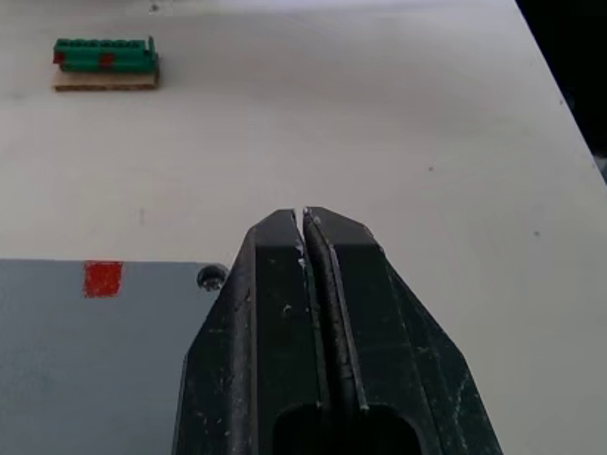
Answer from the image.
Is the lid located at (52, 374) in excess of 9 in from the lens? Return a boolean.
False
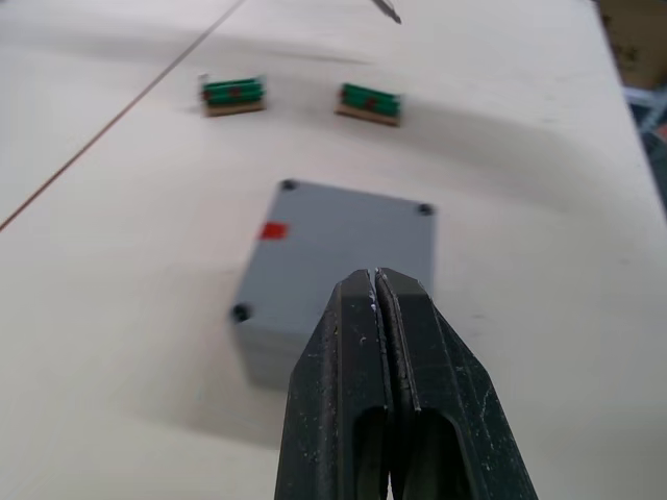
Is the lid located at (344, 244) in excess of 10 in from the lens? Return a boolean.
False
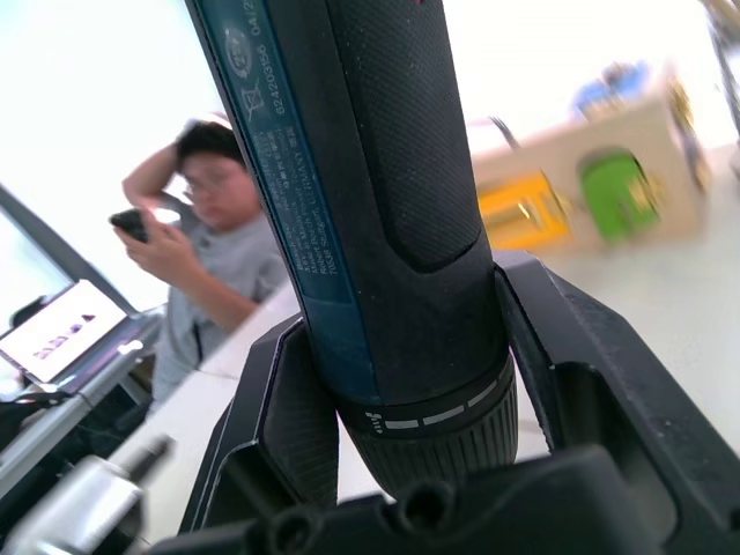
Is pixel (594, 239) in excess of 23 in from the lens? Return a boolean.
False
